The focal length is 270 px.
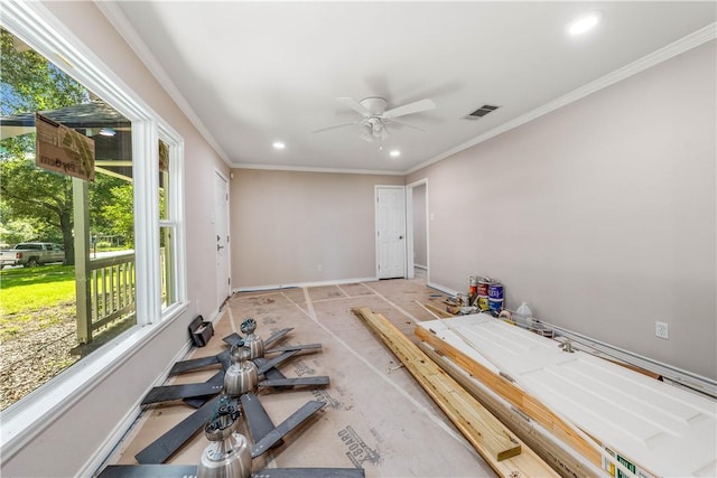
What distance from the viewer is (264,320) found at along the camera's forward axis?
3.53 m

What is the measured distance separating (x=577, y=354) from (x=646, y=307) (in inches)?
33.6

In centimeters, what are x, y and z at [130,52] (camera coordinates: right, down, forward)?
(-153, -126, 178)

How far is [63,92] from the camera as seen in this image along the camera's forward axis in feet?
4.51

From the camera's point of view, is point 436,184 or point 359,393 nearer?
point 359,393

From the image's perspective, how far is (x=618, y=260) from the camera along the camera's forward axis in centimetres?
241

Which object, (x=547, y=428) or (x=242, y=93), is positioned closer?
(x=547, y=428)

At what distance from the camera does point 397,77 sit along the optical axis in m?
2.35

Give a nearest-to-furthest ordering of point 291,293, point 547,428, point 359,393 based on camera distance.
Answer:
1. point 547,428
2. point 359,393
3. point 291,293

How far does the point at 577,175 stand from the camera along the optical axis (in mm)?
2713

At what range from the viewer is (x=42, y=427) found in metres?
1.05

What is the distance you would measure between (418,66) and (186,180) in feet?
8.26

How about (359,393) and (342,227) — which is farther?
(342,227)

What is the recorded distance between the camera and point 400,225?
20.4 ft

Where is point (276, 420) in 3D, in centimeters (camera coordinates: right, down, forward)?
(-52, 114, 167)

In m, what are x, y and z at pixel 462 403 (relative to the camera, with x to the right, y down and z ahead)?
(0.65, 1.03, 1.66)

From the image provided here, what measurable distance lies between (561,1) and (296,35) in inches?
65.3

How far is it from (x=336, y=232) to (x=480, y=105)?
362 cm

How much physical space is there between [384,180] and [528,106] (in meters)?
3.35

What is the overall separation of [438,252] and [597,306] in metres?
2.64

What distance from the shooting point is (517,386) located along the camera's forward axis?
64.6 inches

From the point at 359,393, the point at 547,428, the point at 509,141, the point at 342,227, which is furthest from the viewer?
the point at 342,227

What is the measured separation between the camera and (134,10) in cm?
159
